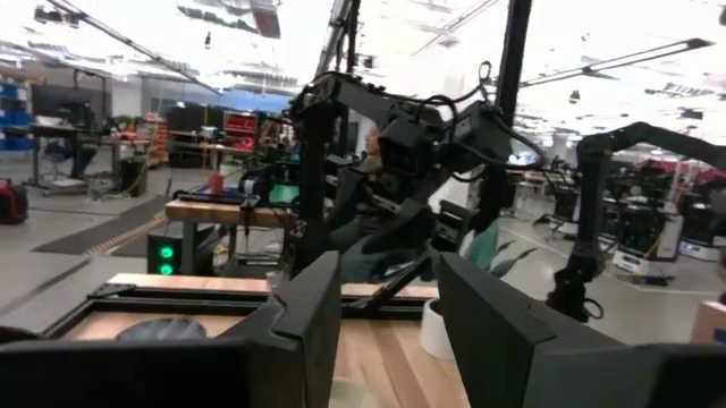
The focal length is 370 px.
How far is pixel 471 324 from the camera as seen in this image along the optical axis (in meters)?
0.081

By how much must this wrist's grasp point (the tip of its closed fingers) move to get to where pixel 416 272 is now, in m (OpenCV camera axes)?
(0.091, 0.110, 0.613)

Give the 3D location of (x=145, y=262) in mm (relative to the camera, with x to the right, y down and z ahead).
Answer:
(-1761, 444, 2920)

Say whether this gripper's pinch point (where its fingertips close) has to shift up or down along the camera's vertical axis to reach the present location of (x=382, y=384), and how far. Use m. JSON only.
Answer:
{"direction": "down", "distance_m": 0.240}

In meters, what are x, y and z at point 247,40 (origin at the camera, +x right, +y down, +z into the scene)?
(-1.542, -2.187, 4.784)

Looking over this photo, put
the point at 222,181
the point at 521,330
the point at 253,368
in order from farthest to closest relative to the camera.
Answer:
the point at 222,181, the point at 521,330, the point at 253,368

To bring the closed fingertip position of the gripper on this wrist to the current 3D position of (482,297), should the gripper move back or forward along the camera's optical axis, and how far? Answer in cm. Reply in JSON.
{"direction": "back", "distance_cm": 3.4}

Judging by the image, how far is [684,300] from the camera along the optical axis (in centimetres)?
354.7

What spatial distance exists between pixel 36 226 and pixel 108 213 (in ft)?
2.233

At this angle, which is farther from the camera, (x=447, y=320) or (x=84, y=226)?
(x=84, y=226)

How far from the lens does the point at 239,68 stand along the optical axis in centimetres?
489.3

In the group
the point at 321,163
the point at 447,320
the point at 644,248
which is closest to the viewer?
the point at 447,320

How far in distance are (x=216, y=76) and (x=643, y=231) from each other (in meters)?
5.562

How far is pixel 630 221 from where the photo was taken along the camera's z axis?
13.527 feet

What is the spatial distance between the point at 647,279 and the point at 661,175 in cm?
123.5

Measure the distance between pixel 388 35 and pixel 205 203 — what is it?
3.805 meters

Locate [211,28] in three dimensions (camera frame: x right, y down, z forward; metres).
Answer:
(-1.992, -2.306, 4.713)

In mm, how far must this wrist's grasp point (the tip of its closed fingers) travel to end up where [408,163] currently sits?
332

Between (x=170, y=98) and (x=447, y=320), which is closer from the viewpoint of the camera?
(x=447, y=320)

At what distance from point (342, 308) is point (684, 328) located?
11.538 feet

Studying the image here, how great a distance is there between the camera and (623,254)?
407.1cm

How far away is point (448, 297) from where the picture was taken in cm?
9.4

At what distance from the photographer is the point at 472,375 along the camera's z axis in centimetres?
8.2

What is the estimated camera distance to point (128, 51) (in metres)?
4.728

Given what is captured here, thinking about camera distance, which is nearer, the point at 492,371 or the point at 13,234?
the point at 492,371

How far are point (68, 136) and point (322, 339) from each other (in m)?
5.792

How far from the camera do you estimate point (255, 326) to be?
6.4 centimetres
